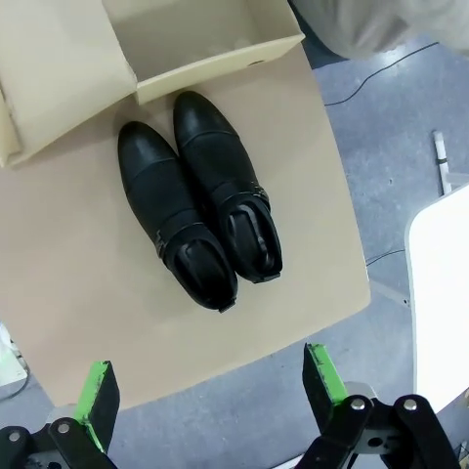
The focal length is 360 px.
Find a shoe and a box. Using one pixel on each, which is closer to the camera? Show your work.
Shoe: pixel (159, 197), depth ≈ 43.6 cm
Box: pixel (49, 63), depth ≈ 37.4 cm
Depths: 37.4 < 43.6
Closer to the camera: box
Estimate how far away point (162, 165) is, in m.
0.440
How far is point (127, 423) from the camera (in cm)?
157.0
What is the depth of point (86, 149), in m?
0.466
